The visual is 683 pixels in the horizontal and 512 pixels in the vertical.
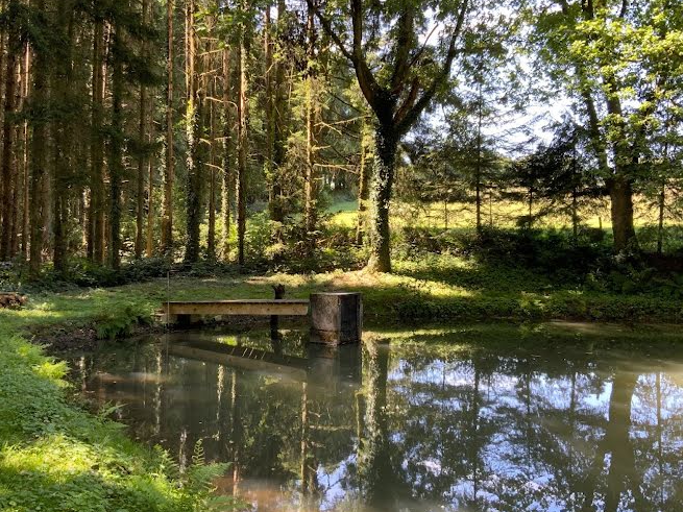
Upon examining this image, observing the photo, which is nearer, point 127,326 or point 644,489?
point 644,489

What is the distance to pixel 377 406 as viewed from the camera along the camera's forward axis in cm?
785

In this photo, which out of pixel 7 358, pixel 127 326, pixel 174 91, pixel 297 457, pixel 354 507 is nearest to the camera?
pixel 354 507

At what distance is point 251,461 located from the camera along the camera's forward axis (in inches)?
232

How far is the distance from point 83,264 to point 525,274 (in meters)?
13.5

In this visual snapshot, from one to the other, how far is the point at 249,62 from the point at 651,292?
15.2 metres

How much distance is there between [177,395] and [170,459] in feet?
9.80

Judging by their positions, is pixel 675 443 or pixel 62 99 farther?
pixel 62 99

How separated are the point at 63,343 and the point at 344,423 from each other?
240 inches

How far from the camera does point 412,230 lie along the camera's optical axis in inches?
806

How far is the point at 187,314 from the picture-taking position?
13183 millimetres

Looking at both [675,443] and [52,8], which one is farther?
[52,8]

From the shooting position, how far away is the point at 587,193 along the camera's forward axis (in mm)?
19090

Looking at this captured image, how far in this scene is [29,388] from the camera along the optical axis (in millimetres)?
6051

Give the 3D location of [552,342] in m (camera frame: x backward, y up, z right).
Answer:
(-12.28, -1.89, 4.61)

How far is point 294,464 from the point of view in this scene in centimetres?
587

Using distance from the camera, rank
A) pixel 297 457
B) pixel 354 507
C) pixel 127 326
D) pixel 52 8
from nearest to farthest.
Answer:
pixel 354 507, pixel 297 457, pixel 127 326, pixel 52 8

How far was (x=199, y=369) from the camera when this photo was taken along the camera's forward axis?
9.79 meters

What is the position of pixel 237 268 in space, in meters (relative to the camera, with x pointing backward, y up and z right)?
(-19.23, -0.42, -3.52)

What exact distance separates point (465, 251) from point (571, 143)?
513 cm

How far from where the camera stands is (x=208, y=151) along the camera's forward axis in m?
23.5

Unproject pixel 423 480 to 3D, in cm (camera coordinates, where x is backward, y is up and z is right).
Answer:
(-550, -217, 80)

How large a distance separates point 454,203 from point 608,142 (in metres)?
5.74
